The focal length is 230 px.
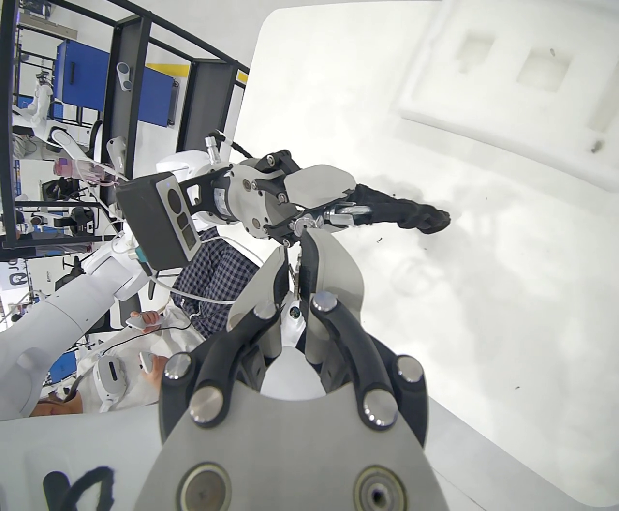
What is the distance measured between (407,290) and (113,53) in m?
1.314

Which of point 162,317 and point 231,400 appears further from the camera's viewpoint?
point 162,317

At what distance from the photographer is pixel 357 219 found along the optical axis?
6.59 inches

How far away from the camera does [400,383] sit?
0.066 metres

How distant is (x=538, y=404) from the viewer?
0.304 metres

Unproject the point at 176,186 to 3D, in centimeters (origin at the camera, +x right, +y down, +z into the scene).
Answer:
(-9.5, -4.5, 17.1)

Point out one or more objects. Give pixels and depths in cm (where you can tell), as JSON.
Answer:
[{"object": "cylinder", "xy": [345, 213], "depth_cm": 16.4}, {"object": "cable", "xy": [405, 213]}]

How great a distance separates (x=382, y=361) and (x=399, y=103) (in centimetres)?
39.5

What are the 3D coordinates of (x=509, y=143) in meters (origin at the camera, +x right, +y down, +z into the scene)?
(0.272, -0.133, 0.281)

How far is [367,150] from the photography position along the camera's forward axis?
423mm

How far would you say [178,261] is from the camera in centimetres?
17.0

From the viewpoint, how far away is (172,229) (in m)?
0.159

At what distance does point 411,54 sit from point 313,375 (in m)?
0.638

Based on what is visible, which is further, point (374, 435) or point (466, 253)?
point (466, 253)

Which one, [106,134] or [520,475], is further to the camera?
[106,134]

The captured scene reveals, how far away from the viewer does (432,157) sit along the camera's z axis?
1.189ft

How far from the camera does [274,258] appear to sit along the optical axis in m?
0.115

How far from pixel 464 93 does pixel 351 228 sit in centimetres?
26.9
